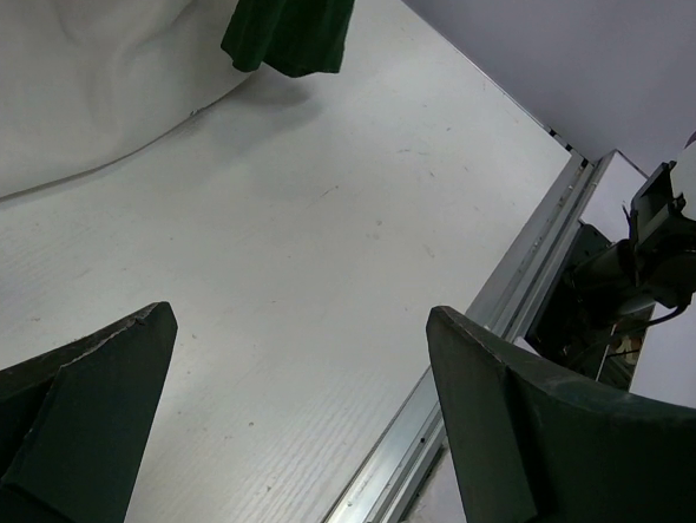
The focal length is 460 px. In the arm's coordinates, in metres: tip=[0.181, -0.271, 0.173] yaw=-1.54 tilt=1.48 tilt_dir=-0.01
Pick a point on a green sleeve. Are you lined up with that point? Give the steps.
Green sleeve: pixel (289, 23)
Going straight down, the gripper lands at: (201, 428)
Offset right in the image ≈ 0.006 m
Offset up in the image ≈ 0.272 m
Image right, in the arm's axes = (cos(yaw), sin(yaw)) = (cos(-1.54), sin(-1.54)) = (0.031, -1.000)
Image up, in the arm's axes = (-sin(yaw), cos(yaw)) = (1.000, 0.031)
Move = offset right × image right + offset up × image up = 0.006 × (0.031, -1.000) + 0.272 × (1.000, 0.031) = (0.272, 0.002) m
New position = tip + move = (0.181, -0.271) + (0.272, 0.002) = (0.453, -0.269) m
Distance to move = √(0.272² + 0.002²) = 0.272 m
Lined up (within 0.02 m)? 0.272 ≥ 0.02, so no
